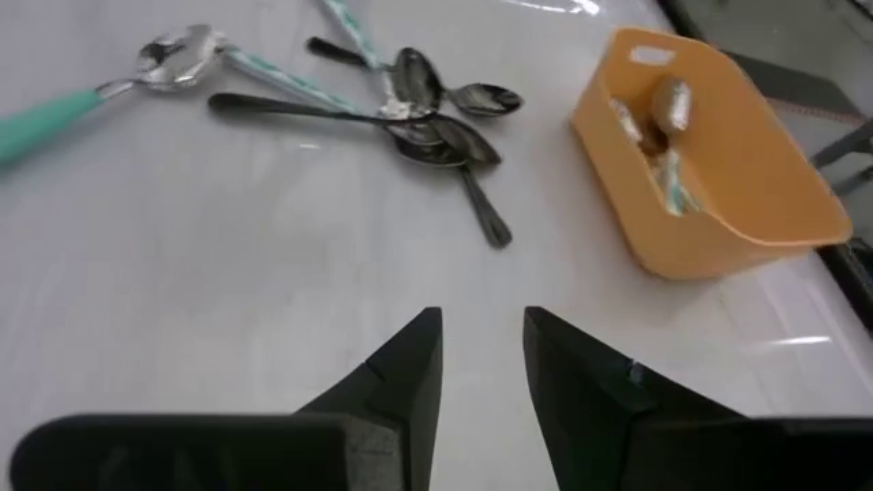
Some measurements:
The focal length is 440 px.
If a scanner swept across the photo starting from its left edge, which would it reach first, the thin black spoon at (x=486, y=101) or the teal handle at (x=29, y=127)? the teal handle
In a horizontally flipped copy of this image, which side of the thin black spoon at (x=486, y=101) would the teal handle at (x=29, y=127) be on, right or left? right
